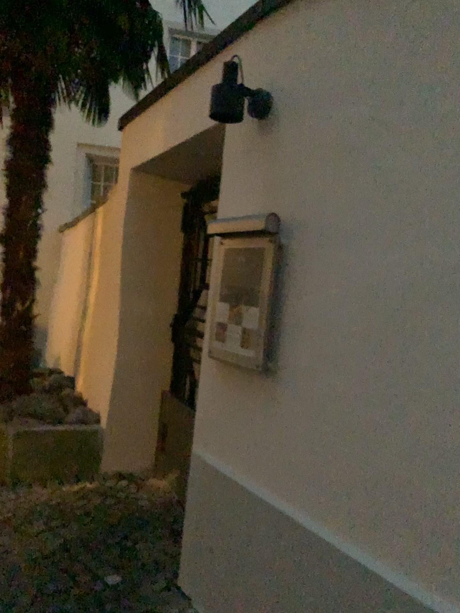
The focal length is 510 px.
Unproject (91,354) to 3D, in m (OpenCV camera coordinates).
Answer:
(-1.14, 0.45, 4.25)

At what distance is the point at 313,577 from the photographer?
159 centimetres

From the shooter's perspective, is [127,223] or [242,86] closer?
[242,86]

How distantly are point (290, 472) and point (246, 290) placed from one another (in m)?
0.68

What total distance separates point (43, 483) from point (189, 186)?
2.22m

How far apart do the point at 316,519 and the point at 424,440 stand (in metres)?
0.49

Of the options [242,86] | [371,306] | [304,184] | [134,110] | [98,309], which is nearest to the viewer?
[371,306]

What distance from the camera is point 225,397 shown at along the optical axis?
2121 mm

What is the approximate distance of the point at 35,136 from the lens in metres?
4.34

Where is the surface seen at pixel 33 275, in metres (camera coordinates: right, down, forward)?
(-1.71, -0.21, 4.49)

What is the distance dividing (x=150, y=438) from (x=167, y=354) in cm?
60

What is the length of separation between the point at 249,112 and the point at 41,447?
2616mm

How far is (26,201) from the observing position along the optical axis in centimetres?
436

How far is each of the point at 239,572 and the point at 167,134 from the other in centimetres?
225

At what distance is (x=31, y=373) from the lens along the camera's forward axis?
4.49 metres

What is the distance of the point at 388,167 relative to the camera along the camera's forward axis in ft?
5.06

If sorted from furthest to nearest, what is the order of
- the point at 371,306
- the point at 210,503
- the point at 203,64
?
1. the point at 203,64
2. the point at 210,503
3. the point at 371,306

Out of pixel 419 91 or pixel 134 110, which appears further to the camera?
pixel 134 110

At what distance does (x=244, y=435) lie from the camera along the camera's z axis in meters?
1.99

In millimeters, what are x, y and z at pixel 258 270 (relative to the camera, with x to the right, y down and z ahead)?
(111, -109, 1920)

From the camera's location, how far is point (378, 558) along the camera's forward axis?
1418 millimetres

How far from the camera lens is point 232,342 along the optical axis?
6.66 ft

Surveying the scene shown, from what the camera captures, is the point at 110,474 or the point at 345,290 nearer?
the point at 345,290
